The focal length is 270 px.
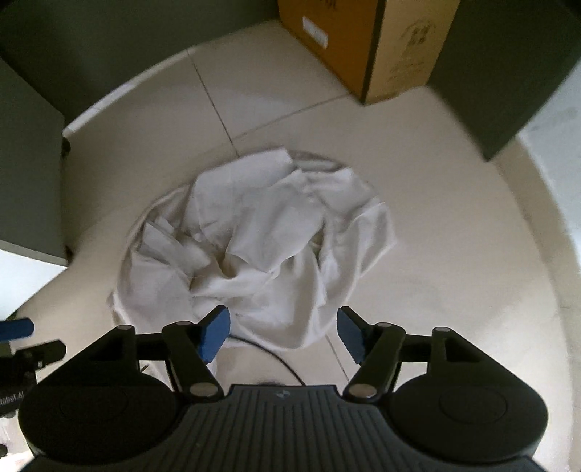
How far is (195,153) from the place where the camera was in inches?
17.69

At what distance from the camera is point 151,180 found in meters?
0.449

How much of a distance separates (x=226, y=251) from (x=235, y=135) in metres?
0.221

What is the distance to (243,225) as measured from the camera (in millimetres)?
380

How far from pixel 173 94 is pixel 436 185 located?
0.565 m

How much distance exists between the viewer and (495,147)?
34.5 centimetres

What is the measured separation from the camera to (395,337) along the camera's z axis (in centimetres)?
8.1

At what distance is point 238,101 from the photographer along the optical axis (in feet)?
1.550

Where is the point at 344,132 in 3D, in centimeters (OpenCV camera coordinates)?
(10.8, -20.0, 42.6)

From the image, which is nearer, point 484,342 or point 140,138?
point 484,342

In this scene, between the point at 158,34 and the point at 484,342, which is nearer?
the point at 484,342

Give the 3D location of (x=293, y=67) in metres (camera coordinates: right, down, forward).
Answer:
(0.025, -0.388, 0.483)

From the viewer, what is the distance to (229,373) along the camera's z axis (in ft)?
1.127

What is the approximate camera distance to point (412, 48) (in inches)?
12.70

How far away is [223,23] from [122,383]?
737 millimetres

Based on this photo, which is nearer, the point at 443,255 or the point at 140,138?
the point at 443,255

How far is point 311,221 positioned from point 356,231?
0.211 feet

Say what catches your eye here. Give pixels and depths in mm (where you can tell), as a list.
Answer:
- brown cardboard box [367,47]: 324 mm
- dark panel [508,65]
